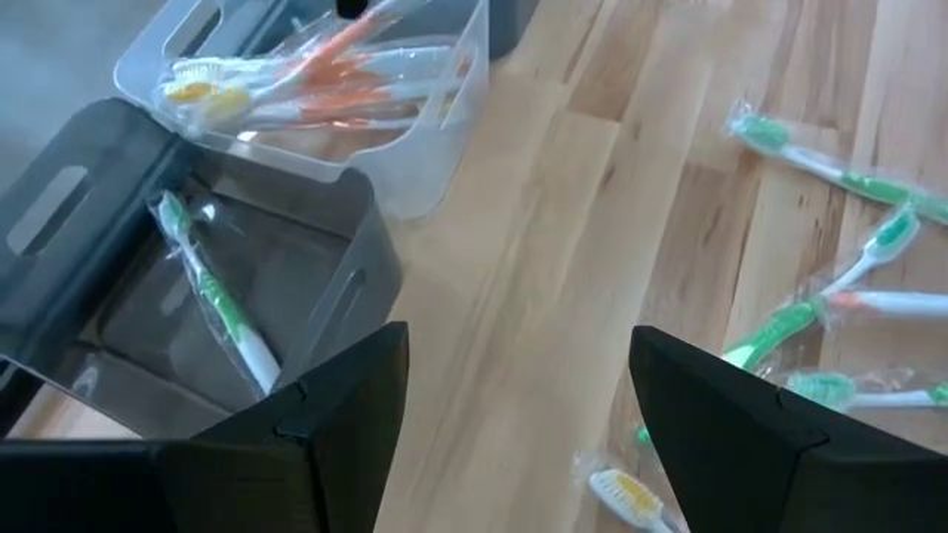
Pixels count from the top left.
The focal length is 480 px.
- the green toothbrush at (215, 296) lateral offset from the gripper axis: Left: 17 centimetres.
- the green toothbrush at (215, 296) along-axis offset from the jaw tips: 16 centimetres.
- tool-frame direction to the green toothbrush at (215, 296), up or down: Down.
